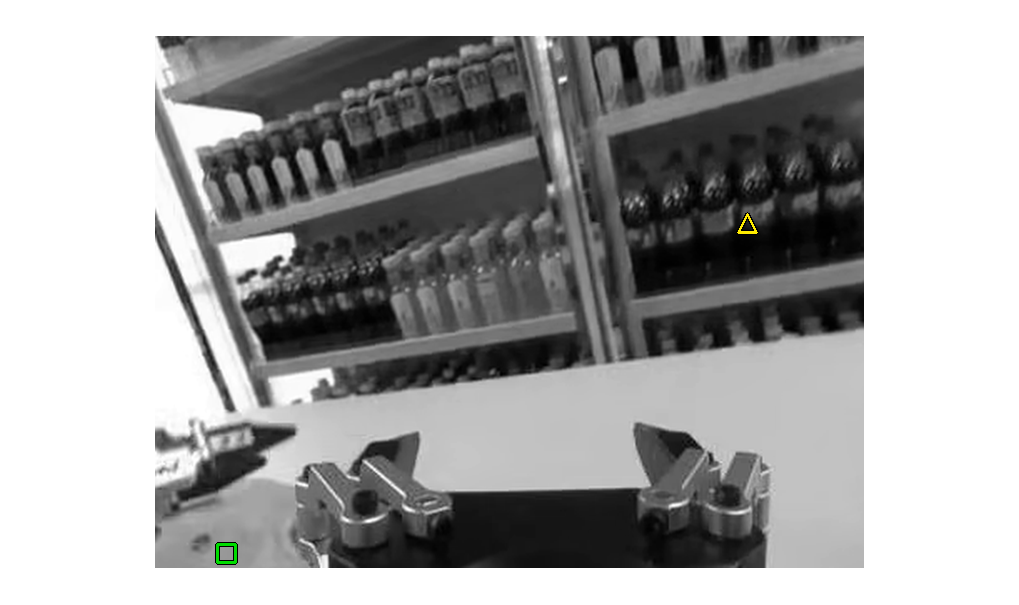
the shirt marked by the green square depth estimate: 0.483 m
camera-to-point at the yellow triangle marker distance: 1.014 m
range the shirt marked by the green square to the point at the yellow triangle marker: 0.945 m
